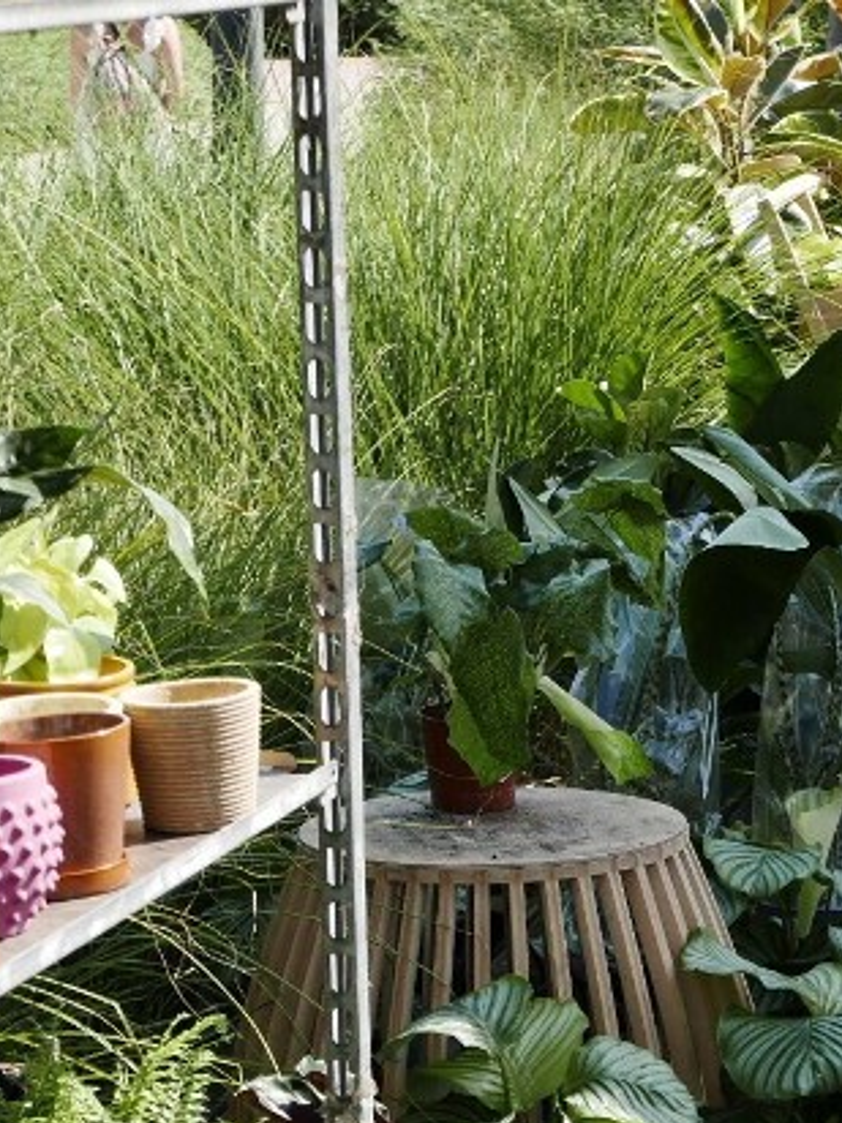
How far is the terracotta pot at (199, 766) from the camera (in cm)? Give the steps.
Opposite edges: (191, 678), (191, 835)
Physical span ≈ 13.8 cm
Span in pixels = 835 - 678 = 157 px
Focal length ≈ 2930 px
Depth = focal length * physical span / span in pixels = 2930 * 13.8 / 157 = 257.5 cm
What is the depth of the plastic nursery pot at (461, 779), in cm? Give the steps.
Opposite edges: (445, 705), (446, 814)
Physical span ≈ 12.6 cm
Span in pixels = sqrt((446 - 445)^2 + (814 - 705)^2) = 109 px
Depth = focal length * physical span / span in pixels = 2930 * 12.6 / 109 = 338.7 cm
